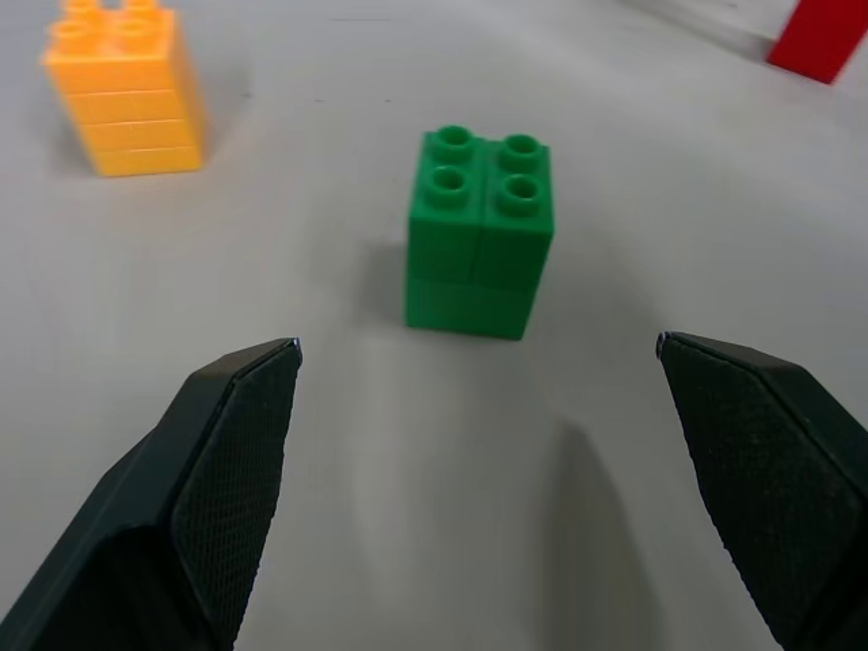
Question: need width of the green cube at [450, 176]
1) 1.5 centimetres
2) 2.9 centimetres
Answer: 1

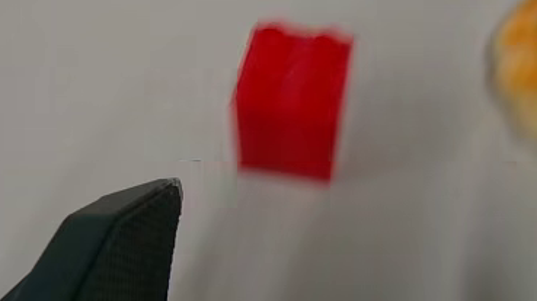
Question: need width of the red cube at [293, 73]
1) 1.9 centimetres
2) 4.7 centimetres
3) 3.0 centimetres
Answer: 3

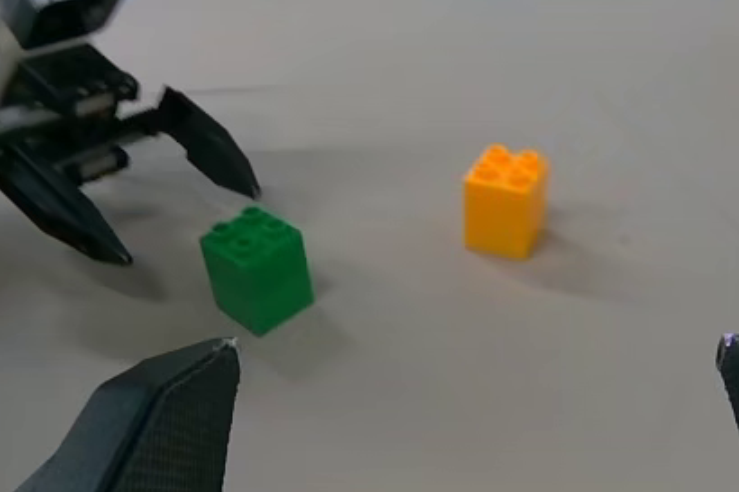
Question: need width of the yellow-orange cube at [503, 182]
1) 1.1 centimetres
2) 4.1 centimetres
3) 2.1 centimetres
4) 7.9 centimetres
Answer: 2

